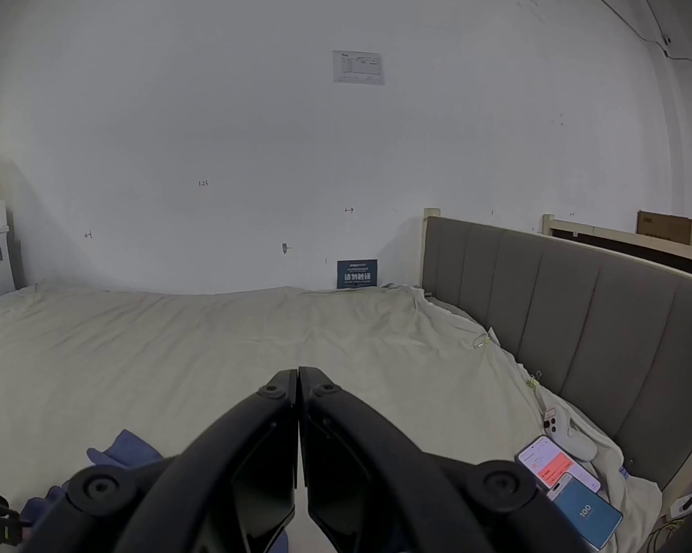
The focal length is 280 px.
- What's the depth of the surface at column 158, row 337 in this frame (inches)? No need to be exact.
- about 26 inches
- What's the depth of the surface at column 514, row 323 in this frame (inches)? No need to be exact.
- about 24 inches
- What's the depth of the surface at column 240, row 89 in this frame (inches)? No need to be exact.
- about 37 inches
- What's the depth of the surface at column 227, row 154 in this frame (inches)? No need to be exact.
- about 39 inches
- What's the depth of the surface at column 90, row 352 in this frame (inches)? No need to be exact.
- about 20 inches
